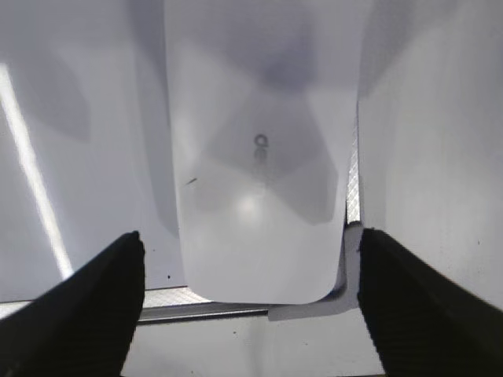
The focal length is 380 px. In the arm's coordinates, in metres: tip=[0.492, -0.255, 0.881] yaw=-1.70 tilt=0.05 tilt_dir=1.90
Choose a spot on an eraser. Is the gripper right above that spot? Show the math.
Eraser: at (259, 173)
Where the gripper would land: (251, 217)
Error right in the picture ≈ 0.004 m
Error up in the picture ≈ 0.018 m
Picture right, in the arm's axes = (cos(yaw), sin(yaw)) = (cos(-1.70), sin(-1.70)) = (-0.129, -0.992)
Picture up, in the arm's axes = (-sin(yaw), cos(yaw)) = (0.992, -0.129)
Move = error right × picture right + error up × picture up = 0.004 × (-0.129, -0.992) + 0.018 × (0.992, -0.129) = (0.017, -0.006) m
New position = tip + move = (0.492, -0.255) + (0.017, -0.006) = (0.509, -0.261) m
Distance to move = √(0.017² + (-0.006)²) = 0.018 m
Lined up (within 0.02 m)? 0.018 < 0.02, so yes
